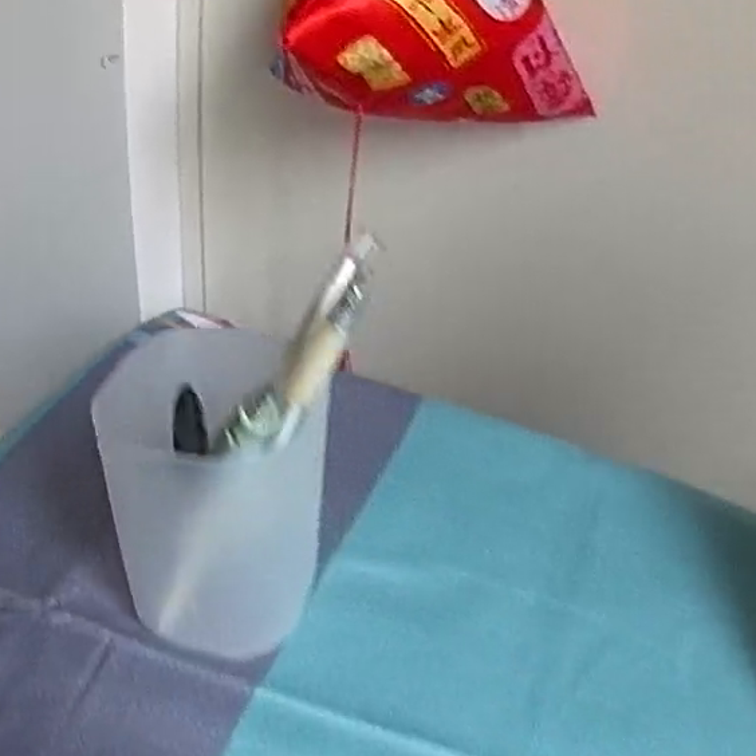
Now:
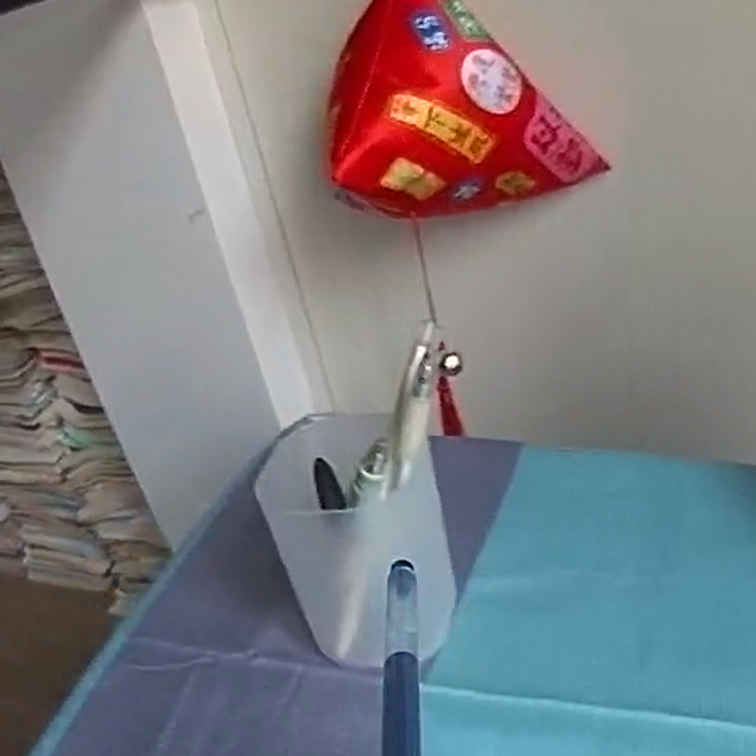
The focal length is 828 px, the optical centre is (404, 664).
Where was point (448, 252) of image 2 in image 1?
[384, 159]
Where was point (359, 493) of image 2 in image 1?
[231, 443]
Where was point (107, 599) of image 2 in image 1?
out of view
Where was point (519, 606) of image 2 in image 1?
[391, 605]
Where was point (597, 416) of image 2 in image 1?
[495, 376]
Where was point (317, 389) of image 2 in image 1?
[190, 281]
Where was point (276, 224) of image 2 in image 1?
[195, 89]
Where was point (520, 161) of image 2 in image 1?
[501, 79]
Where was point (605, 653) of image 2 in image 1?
[489, 688]
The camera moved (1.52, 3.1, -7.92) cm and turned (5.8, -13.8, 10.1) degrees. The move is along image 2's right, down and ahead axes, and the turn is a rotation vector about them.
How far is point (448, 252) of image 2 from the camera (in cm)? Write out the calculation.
In image 1: (384, 159)
Lens distortion: too large to triangulate
Estimated depth ≈ 61.1 cm
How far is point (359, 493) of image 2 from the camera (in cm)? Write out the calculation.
In image 1: (231, 443)
Lens distortion: too large to triangulate
Estimated depth ≈ 30.3 cm
